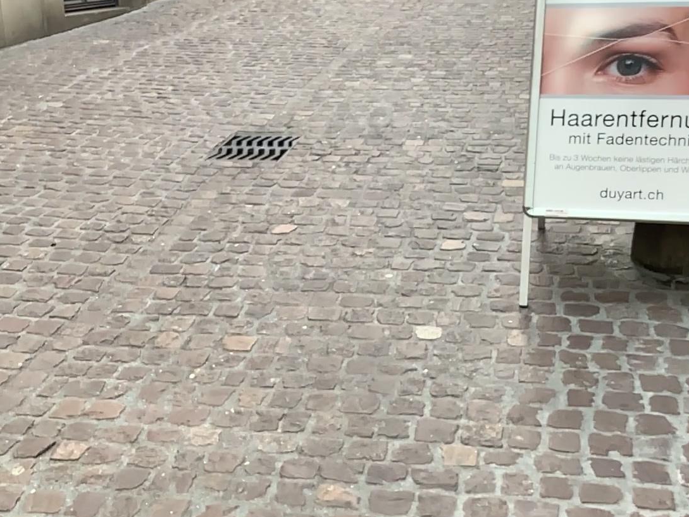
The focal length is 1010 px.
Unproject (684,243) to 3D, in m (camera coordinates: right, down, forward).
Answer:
(1.12, -0.05, 3.38)

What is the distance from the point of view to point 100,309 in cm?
330

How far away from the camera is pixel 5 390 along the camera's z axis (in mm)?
2834

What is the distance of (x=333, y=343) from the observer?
9.85ft

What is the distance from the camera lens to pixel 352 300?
3274 mm

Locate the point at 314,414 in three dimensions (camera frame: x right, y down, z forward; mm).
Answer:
(-79, 406, 2638)

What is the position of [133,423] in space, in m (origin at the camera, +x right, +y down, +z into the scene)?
(-0.55, 0.43, 2.64)

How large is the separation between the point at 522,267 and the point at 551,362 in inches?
26.9

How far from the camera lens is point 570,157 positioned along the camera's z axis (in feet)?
10.2

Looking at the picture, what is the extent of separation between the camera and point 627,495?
226 centimetres

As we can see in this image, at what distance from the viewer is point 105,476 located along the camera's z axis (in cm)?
243

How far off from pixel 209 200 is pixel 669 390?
2.21 metres

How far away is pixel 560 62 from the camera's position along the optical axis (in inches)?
121

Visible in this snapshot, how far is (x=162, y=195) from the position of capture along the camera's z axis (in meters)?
4.33
